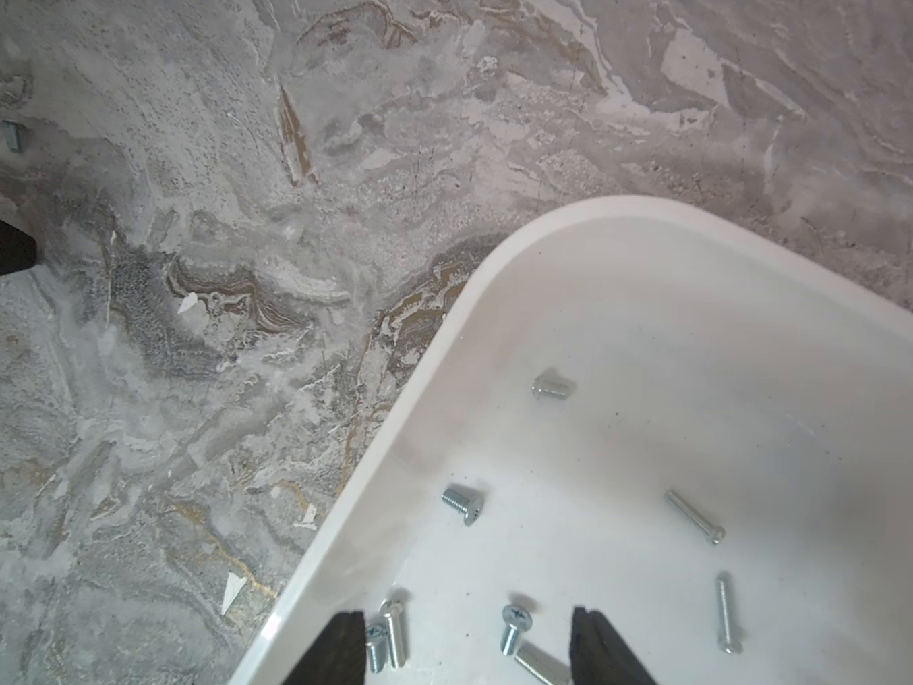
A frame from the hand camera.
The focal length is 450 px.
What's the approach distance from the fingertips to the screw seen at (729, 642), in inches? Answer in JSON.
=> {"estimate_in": 1.8}
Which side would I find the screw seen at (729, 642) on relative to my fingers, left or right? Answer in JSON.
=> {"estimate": "right"}
